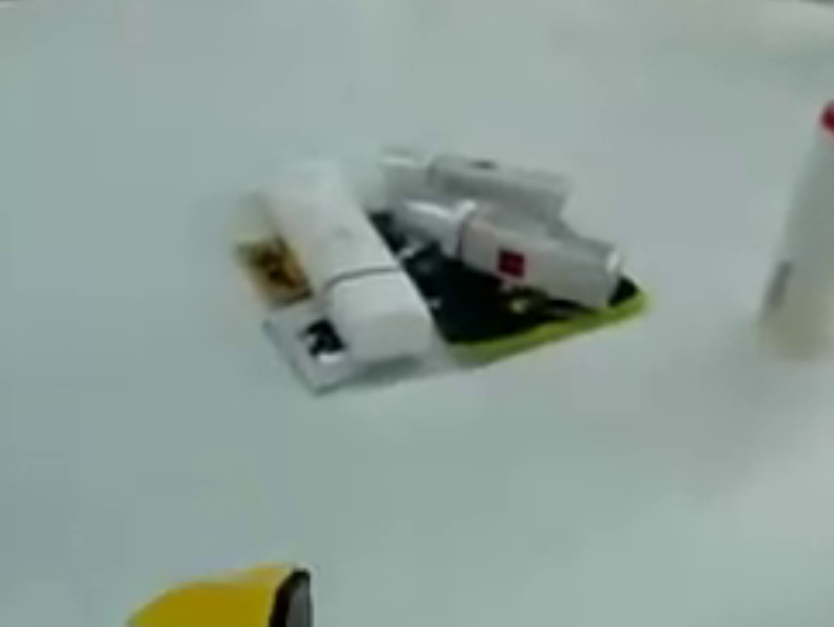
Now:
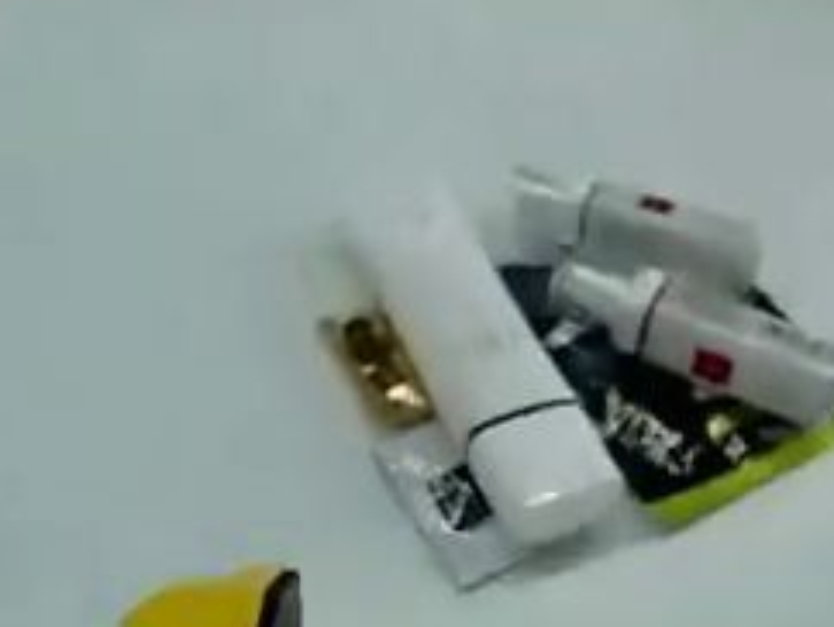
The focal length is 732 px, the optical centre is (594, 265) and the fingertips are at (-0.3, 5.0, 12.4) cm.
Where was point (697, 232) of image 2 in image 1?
[517, 182]
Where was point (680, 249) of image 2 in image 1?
[501, 194]
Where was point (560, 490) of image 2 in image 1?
[387, 320]
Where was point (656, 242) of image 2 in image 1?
[483, 191]
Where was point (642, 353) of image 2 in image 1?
[462, 257]
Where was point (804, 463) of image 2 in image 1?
[588, 330]
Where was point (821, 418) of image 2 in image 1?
[600, 301]
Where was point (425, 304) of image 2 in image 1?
[305, 223]
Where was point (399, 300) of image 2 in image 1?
[289, 226]
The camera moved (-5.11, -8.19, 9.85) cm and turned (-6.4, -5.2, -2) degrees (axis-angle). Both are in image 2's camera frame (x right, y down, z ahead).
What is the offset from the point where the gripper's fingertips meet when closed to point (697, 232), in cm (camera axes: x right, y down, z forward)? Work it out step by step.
Match in image 1: (517, 182)
Lens distortion: small
With the camera's turn undone = (517, 182) rotated by (6.4, 5.2, 2) degrees = (587, 97)
Shift in y = 97 - 232 = -135 px
Pixels from centre = 97 - 265 = -168 px
Depth = (focal length · move down - pixels from centre · move ahead) / shift = (732 · (-8.19) - (-168) · 9.85) / (-135) = (-5995.08 - (-1654.8)) / (-135) = -4340.28 / (-135) = 32.2 cm
Right of the camera = (x - centre x) · depth / focal length = (697 - 594) · 32.2 / 732 = 4.5 cm
Down from the camera = (y - centre y) · depth / focal length = (232 - 265) · 32.2 / 732 = -1.5 cm
From the fingertips = (right, down, depth) - fingertips = (4.5, -1.5, 32.2) - (-0.3, 5.0, 12.4) = (4.8, -6.5, 19.8) cm
Between the fingers? no
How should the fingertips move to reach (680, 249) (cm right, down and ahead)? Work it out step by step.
Match in image 1: (501, 194)
Lens distortion: small
With the camera's turn undone = (501, 194) rotated by (6.4, 5.2, 2) degrees = (571, 109)
Shift in y = 109 - 249 = -140 px
Pixels from centre = 109 - 265 = -156 px
Depth = (focal length · move down - pixels from centre · move ahead) / shift = (732 · (-8.19) - (-156) · 9.85) / (-140) = (-5995.08 - (-1536.6)) / (-140) = -4458.48 / (-140) = 31.8 cm
Right of the camera = (x - centre x) · depth / focal length = (680 - 594) · 31.8 / 732 = 3.7 cm
Down from the camera = (y - centre y) · depth / focal length = (249 - 265) · 31.8 / 732 = -0.7 cm
From the fingertips = (right, down, depth) - fingertips = (3.7, -0.7, 31.8) - (-0.3, 5.0, 12.4) = (4.0, -5.7, 19.4) cm
Between the fingers? no
